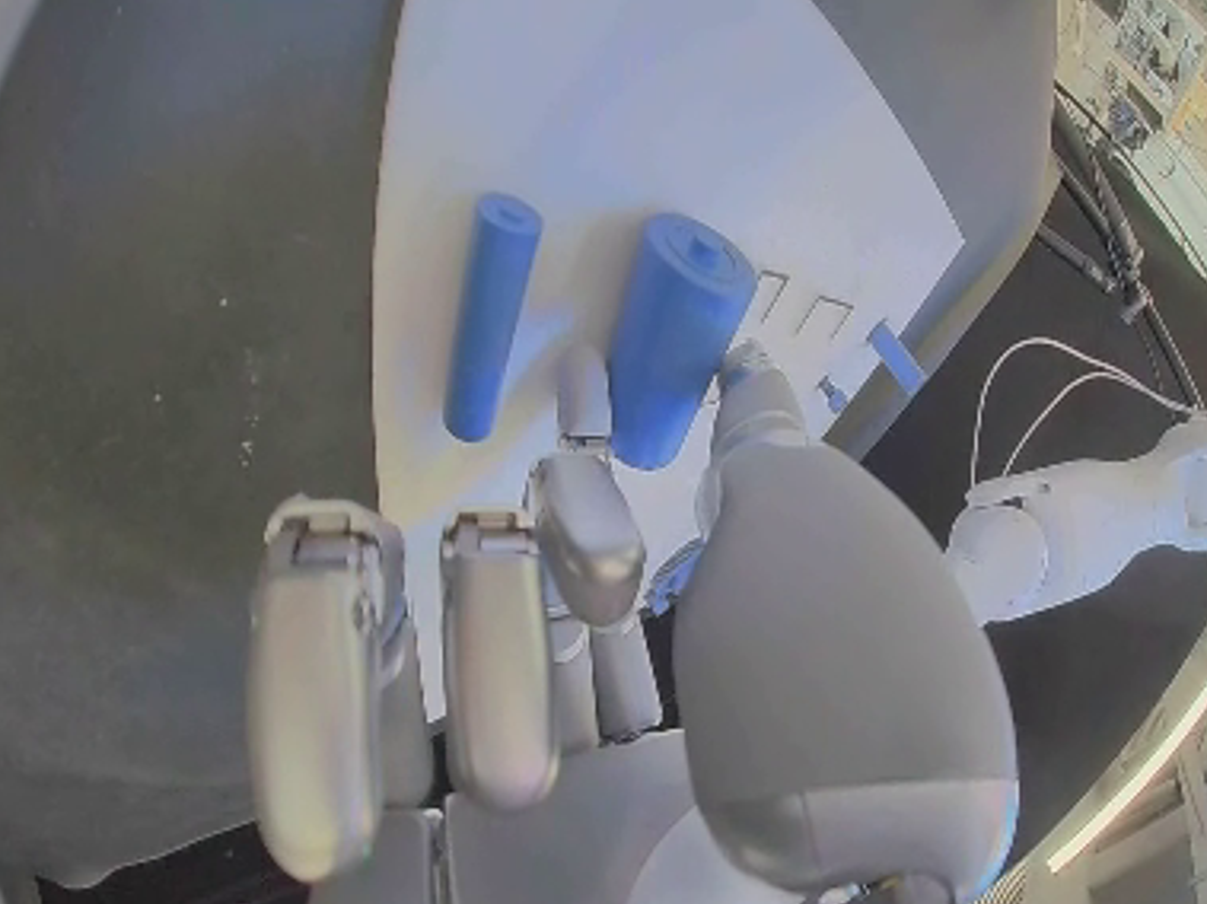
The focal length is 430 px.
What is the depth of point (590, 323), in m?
0.126
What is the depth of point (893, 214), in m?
0.191
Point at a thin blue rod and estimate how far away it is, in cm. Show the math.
Position in the image: (492, 310)
Edges: (471, 442), (511, 200)
Span in the image = √((511 - 471)² + (442 - 200)²) = 245 px
True span ≈ 5.0 cm
Depth = focal length × true span / span in the image = 430 × 5.0 / 245 = 8.8 cm
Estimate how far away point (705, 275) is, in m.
0.102
